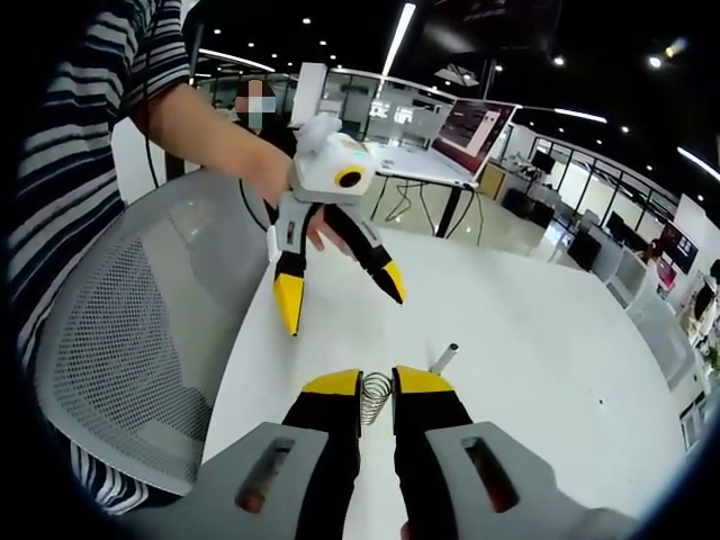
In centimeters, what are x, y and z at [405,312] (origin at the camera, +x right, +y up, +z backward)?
(5.5, -6.7, -34.8)

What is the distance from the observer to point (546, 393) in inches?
9.79

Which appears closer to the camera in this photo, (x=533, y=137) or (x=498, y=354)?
(x=498, y=354)

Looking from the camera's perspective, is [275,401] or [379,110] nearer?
[275,401]

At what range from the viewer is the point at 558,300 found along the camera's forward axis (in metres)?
0.470

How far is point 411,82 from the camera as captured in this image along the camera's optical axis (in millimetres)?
3944

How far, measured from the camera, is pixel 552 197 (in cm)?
370.0

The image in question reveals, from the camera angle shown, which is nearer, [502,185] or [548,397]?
[548,397]

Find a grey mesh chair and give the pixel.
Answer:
(125, 336)

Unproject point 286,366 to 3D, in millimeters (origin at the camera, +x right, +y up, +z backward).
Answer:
(-91, -110, -238)

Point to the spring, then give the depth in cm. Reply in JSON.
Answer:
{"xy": [376, 397], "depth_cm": 11.8}

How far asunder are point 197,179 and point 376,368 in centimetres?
33.7

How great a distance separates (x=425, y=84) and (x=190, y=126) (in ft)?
18.128

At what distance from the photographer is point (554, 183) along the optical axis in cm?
370.4

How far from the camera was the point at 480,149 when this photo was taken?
0.504 meters

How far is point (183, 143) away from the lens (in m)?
0.171

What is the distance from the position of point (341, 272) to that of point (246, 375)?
226 mm

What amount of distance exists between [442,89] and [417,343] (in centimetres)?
559.1

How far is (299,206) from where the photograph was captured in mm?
220
